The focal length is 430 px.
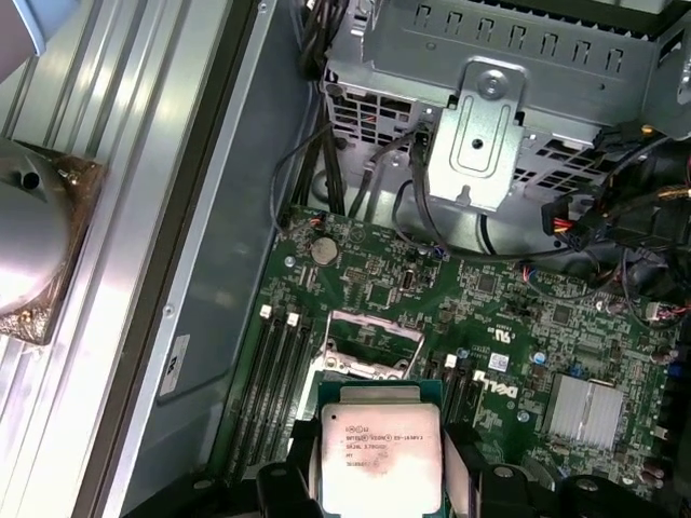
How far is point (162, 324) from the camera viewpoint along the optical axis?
175 mm

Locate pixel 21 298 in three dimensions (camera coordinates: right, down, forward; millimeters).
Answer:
(-260, 27, 337)

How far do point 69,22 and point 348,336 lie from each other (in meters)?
0.379

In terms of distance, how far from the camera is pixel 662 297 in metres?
0.310

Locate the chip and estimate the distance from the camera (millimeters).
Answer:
(380,454), 145 millimeters

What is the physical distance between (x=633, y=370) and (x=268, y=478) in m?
0.303

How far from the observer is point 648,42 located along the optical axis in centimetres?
24.2

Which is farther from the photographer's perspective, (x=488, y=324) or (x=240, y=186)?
(x=488, y=324)

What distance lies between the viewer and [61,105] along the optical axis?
0.377 meters

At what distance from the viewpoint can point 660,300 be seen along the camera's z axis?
0.308 m

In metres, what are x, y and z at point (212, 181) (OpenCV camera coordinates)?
(-0.056, -0.035, 0.180)

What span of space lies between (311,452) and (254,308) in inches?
8.10

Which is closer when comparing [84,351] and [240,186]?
[240,186]

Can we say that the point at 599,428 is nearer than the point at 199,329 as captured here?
No

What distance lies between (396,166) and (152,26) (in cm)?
25.6

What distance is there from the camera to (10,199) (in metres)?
0.303

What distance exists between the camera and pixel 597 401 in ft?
0.973

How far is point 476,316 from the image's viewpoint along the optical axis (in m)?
0.315

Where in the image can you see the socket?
[373,340]
